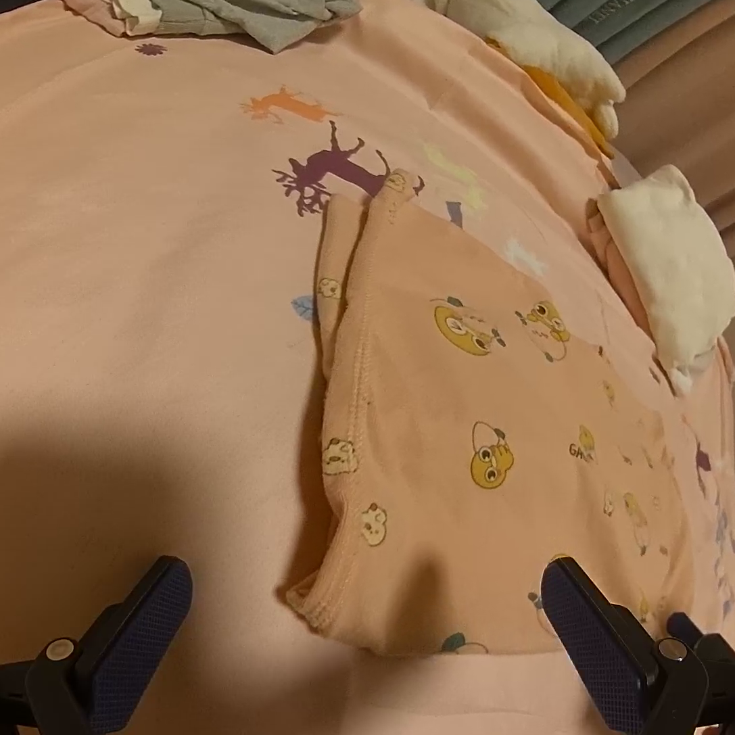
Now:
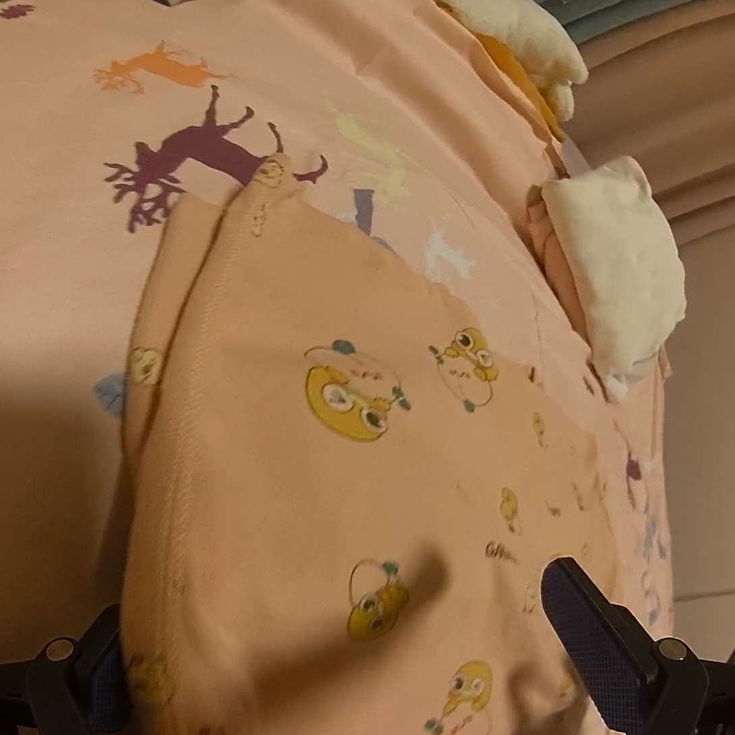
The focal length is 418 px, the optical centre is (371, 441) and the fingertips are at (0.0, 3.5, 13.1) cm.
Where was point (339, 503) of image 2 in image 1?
[462, 384]
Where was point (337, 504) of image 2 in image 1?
[461, 384]
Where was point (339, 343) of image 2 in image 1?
[452, 299]
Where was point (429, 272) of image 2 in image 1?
[511, 263]
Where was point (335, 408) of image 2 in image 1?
[454, 331]
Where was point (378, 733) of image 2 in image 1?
[491, 582]
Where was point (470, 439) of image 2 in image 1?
[552, 381]
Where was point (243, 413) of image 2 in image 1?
[398, 322]
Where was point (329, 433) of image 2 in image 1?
[452, 345]
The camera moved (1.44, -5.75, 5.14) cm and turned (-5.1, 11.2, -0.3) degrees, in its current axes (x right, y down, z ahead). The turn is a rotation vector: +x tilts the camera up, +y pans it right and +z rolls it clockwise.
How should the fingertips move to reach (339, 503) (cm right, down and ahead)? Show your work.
Same point in image 1: (462, 384)
Lens distortion: small
Corrected for the turn = (462, 384) rotated by (5.1, -11.2, 0.3) degrees = (380, 347)
Parallax in y = 347 - 503 = -156 px
Pixels from centre = 347 - 441 = -94 px
Depth = (focal length * move down - pixels from centre * move ahead) / parallax = (418 * (-5.75) - (-94) * 5.14) / (-156) = (-2403.5 - (-483.16)) / (-156) = -1920.34 / (-156) = 12.3 cm
Right of the camera = (x - centre x) * depth / focal length = (339 - 371) * 12.3 / 418 = -0.9 cm
Down from the camera = (y - centre y) * depth / focal length = (503 - 441) * 12.3 / 418 = 1.8 cm
Offset = (right, down, depth) - fingertips = (-0.9, 1.8, 12.3) - (0.0, 3.5, 13.1) = (-0.9, -1.7, -0.8) cm
Between the fingers? maybe
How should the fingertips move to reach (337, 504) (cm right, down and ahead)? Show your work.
Same point in image 1: (461, 384)
Lens distortion: small
Corrected for the turn = (461, 384) rotated by (5.1, -11.2, 0.3) degrees = (379, 347)
Parallax in y = 347 - 504 = -157 px
Pixels from centre = 347 - 441 = -94 px
Depth = (focal length * move down - pixels from centre * move ahead) / parallax = (418 * (-5.75) - (-94) * 5.14) / (-157) = (-2403.5 - (-483.16)) / (-157) = -1920.34 / (-157) = 12.2 cm
Right of the camera = (x - centre x) * depth / focal length = (337 - 371) * 12.2 / 418 = -1.0 cm
Down from the camera = (y - centre y) * depth / focal length = (504 - 441) * 12.2 / 418 = 1.8 cm
Offset = (right, down, depth) - fingertips = (-1.0, 1.8, 12.2) - (0.0, 3.5, 13.1) = (-1.0, -1.7, -0.9) cm
Between the fingers? maybe
